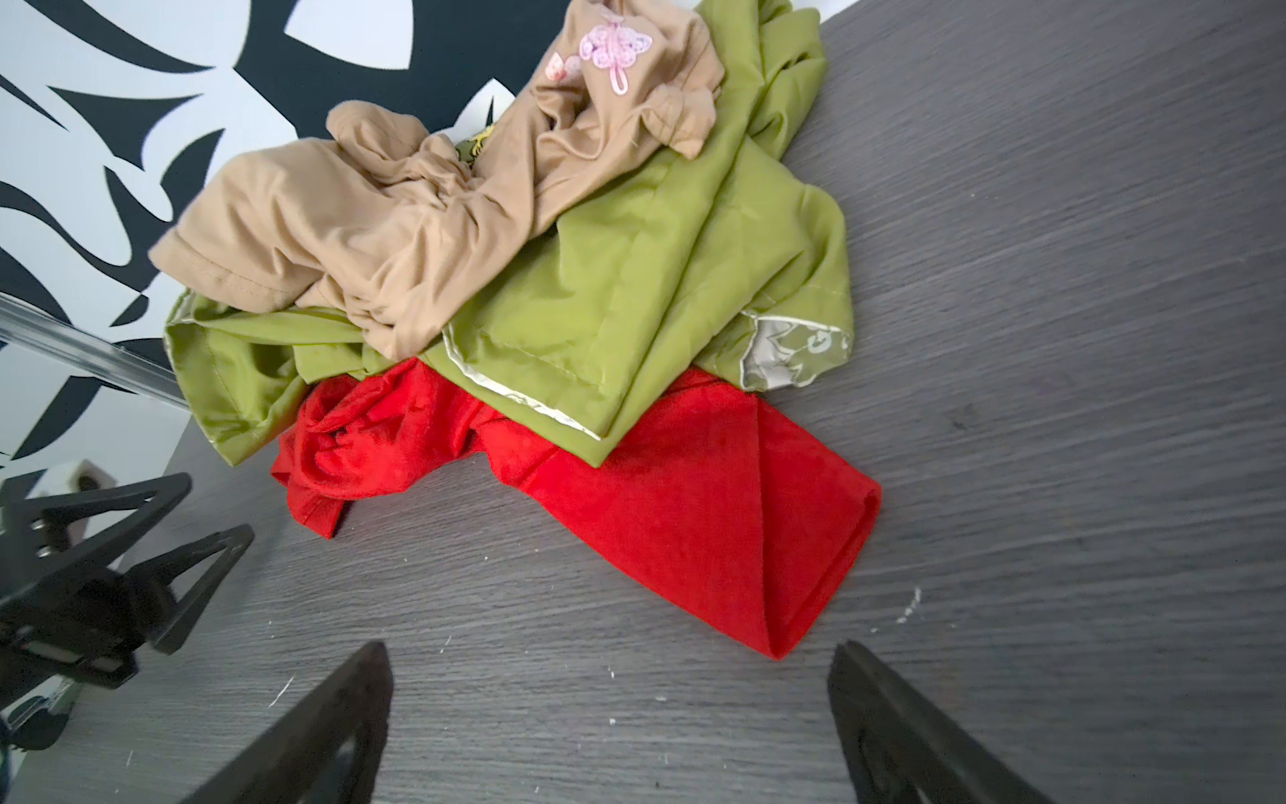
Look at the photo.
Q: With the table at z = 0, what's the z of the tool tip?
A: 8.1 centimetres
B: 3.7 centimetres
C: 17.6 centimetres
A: A: 8.1 centimetres
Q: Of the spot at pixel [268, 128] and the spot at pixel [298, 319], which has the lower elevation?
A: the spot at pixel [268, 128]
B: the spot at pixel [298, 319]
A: B: the spot at pixel [298, 319]
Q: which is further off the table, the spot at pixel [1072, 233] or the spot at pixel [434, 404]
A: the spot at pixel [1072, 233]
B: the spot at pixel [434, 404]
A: B: the spot at pixel [434, 404]
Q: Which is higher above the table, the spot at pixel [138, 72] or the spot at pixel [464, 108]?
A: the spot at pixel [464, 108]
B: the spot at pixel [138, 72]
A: B: the spot at pixel [138, 72]
